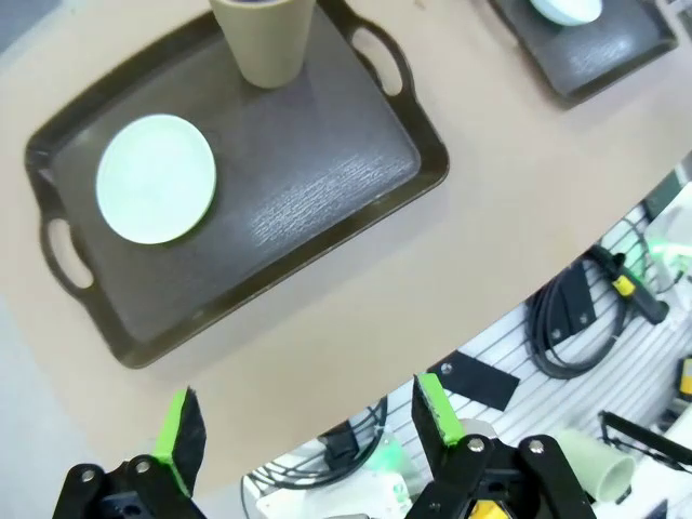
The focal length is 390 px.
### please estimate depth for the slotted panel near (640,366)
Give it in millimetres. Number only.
594

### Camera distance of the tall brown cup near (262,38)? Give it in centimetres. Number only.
26

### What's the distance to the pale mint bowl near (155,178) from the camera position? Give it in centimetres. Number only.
32

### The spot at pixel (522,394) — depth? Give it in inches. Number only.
22

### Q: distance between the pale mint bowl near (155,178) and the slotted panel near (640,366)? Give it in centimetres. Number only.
85

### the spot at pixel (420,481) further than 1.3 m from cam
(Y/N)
N

